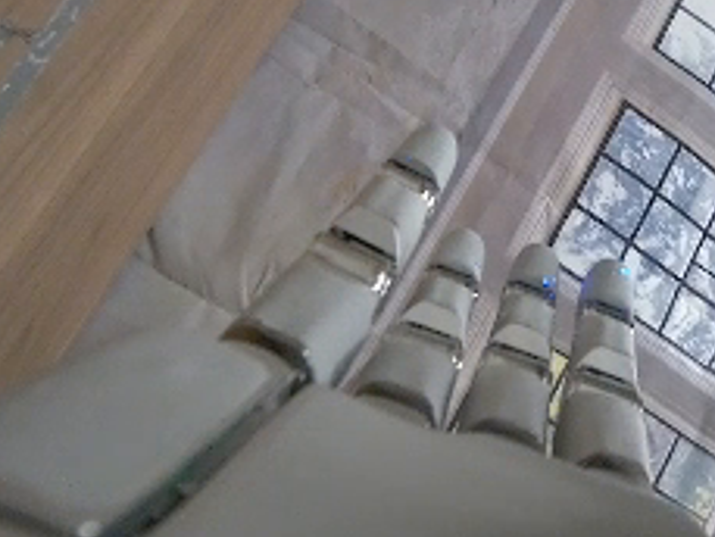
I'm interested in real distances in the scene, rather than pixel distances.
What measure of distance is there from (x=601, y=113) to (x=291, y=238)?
307 mm

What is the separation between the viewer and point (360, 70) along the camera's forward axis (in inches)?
26.12

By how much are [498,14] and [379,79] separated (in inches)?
5.11

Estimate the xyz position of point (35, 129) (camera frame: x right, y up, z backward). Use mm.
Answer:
(-156, 67, -428)

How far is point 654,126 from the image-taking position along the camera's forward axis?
2.098 feet

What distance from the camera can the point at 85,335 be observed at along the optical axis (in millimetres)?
642

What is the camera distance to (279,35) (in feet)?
2.207

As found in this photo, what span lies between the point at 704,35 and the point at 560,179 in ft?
0.715

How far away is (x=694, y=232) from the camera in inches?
24.80

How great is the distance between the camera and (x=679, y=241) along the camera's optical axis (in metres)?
0.629

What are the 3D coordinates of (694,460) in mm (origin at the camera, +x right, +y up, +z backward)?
(324, -175, -615)

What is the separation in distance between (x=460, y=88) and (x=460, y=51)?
0.113 feet

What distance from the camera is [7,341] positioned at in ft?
1.760

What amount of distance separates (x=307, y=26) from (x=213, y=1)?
15.5 cm

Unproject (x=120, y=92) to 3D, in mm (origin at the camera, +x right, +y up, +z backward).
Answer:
(-134, 100, -486)

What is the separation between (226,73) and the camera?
0.618 m

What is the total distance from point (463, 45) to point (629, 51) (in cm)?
16.6

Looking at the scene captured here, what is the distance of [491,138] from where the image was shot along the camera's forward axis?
2.119ft
